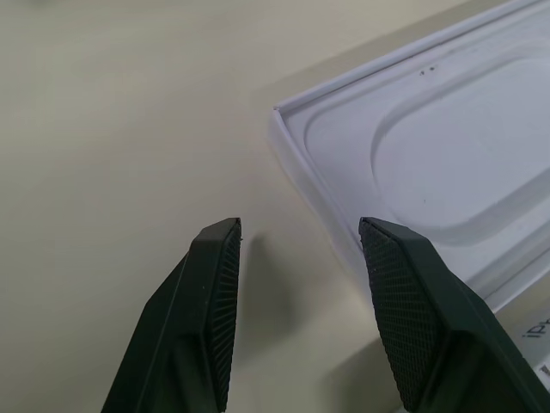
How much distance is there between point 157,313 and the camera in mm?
63

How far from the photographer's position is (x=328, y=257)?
4.49 inches

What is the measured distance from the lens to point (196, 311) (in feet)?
0.203

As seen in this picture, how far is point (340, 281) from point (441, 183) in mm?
56

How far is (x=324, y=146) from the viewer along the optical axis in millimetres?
128

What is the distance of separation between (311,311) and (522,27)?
16.6 centimetres

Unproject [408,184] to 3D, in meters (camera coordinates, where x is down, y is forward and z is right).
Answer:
(-0.008, 0.127, 0.051)

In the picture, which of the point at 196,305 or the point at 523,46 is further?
the point at 523,46

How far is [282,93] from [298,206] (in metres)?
0.044

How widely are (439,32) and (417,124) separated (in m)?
0.045

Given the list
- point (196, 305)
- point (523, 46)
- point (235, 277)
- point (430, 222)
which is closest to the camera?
point (196, 305)

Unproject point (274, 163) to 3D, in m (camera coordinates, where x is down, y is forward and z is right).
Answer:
(-0.015, 0.121, 0.001)

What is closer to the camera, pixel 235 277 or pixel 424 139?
pixel 235 277

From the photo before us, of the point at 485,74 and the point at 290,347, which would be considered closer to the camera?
the point at 290,347

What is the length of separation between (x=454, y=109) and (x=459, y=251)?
6.3 cm

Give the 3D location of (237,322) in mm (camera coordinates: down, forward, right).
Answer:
(35, 103, -10)

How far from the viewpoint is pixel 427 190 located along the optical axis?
0.416 ft

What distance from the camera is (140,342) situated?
59 mm

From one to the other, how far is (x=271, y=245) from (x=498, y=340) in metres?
0.068

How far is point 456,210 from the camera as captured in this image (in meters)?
0.125

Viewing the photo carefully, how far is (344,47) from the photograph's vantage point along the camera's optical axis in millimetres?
140

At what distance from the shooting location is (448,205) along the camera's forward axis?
12.6 centimetres

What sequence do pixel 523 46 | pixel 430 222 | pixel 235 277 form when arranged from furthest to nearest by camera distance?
pixel 523 46
pixel 430 222
pixel 235 277
